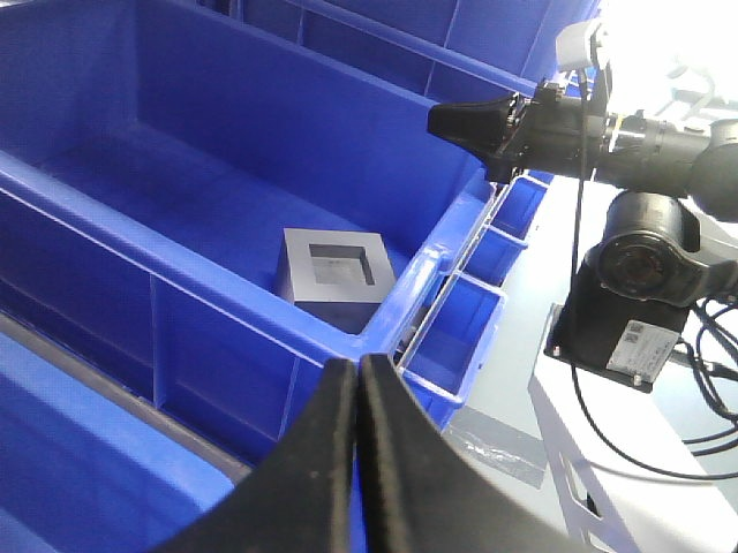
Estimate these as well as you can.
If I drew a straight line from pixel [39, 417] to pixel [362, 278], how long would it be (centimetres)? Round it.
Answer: 28
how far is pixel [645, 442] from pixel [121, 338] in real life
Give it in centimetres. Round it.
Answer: 40
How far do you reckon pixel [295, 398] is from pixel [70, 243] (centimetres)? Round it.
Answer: 17
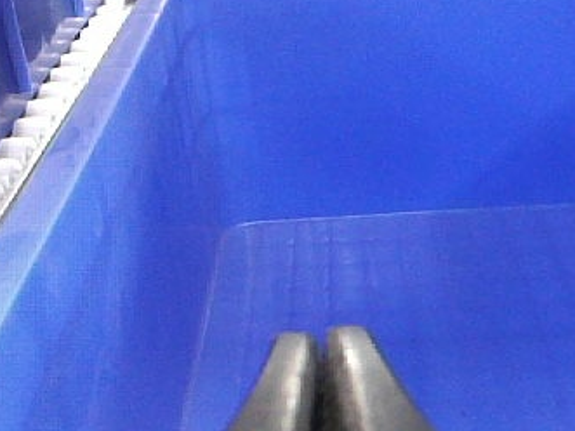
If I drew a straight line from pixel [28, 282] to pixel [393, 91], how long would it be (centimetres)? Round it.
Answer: 29
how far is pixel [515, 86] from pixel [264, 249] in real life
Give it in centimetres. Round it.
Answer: 17
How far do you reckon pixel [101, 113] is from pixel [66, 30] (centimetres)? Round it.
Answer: 57
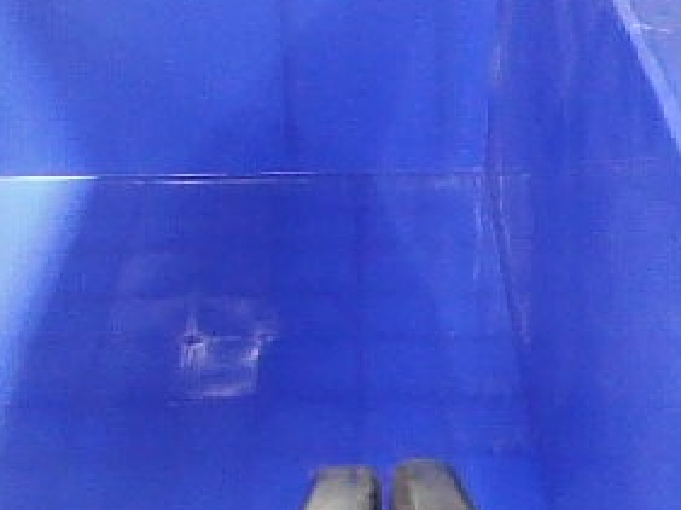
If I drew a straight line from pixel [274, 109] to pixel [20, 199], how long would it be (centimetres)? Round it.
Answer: 12
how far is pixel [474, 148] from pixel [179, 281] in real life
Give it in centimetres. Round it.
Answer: 15
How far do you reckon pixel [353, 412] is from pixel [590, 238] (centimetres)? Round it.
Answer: 13
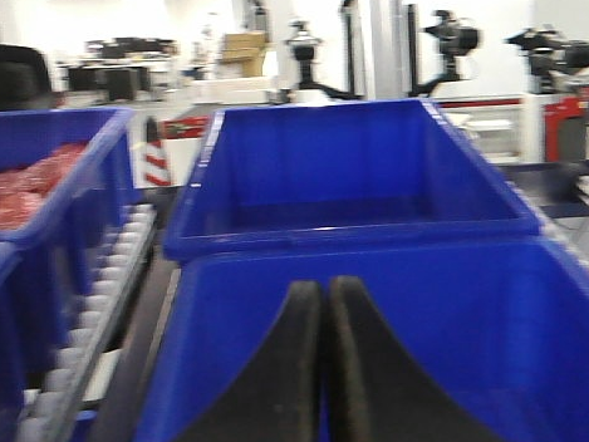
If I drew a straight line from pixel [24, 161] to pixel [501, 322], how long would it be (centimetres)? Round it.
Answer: 82
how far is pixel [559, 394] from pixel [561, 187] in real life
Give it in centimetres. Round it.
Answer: 61
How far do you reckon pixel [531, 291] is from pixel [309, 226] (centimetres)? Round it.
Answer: 44
